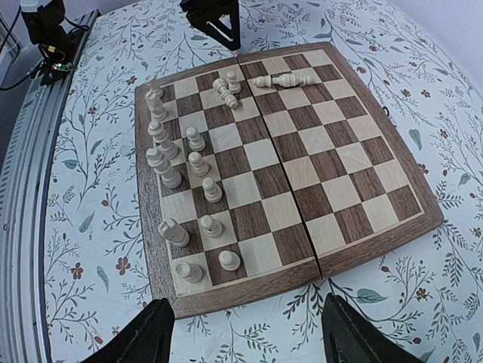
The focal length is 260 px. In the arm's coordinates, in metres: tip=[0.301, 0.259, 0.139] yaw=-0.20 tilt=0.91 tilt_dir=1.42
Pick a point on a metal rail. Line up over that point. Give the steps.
Metal rail: at (26, 172)
Going straight down, the gripper lands at: (255, 304)
Gap right in the picture ~ -0.346 m
Gap up in the picture ~ 0.158 m
Picture right, in the arm's axes = (cos(yaw), sin(yaw)) = (cos(-0.20), sin(-0.20)) = (0.980, -0.199)
Picture up, in the arm's axes = (-sin(yaw), cos(yaw)) = (0.199, 0.980)
Move = gap right * picture right + gap up * picture up = -0.346 * (0.980, -0.199) + 0.158 * (0.199, 0.980) = (-0.308, 0.224) m
New position = tip + move = (0.301, 0.259) + (-0.308, 0.224) = (-0.007, 0.483) m
Distance to move = sqrt((-0.308)**2 + 0.224**2) = 0.381 m
Lined up to begin with (within 0.02 m)? 0.381 >= 0.02, so no
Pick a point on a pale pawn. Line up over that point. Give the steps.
Pale pawn: at (170, 230)
Going straight down, the gripper lands at: (255, 304)
Gap right in the picture ~ -0.060 m
Gap up in the picture ~ 0.056 m
Picture right, in the arm's axes = (cos(yaw), sin(yaw)) = (cos(-0.20), sin(-0.20)) = (0.980, -0.199)
Picture up, in the arm's axes = (-sin(yaw), cos(yaw)) = (0.199, 0.980)
Move = gap right * picture right + gap up * picture up = -0.060 * (0.980, -0.199) + 0.056 * (0.199, 0.980) = (-0.048, 0.067) m
New position = tip + move = (0.301, 0.259) + (-0.048, 0.067) = (0.253, 0.326) m
Distance to move = sqrt((-0.048)**2 + 0.067**2) = 0.082 m
Lined up to begin with (within 0.02 m)? 0.082 >= 0.02, so no
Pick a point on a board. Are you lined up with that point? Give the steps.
Board: at (321, 181)
Going straight down, the gripper lands at: (255, 304)
Gap right in the picture ~ 0.066 m
Gap up in the picture ~ 0.106 m
Picture right, in the arm's axes = (cos(yaw), sin(yaw)) = (cos(-0.20), sin(-0.20)) = (0.980, -0.199)
Picture up, in the arm's axes = (-sin(yaw), cos(yaw)) = (0.199, 0.980)
Move = gap right * picture right + gap up * picture up = 0.066 * (0.980, -0.199) + 0.106 * (0.199, 0.980) = (0.086, 0.091) m
New position = tip + move = (0.301, 0.259) + (0.086, 0.091) = (0.387, 0.350) m
Distance to move = sqrt(0.086**2 + 0.091**2) = 0.125 m
Lined up (within 0.02 m)? 0.125 >= 0.02, so no
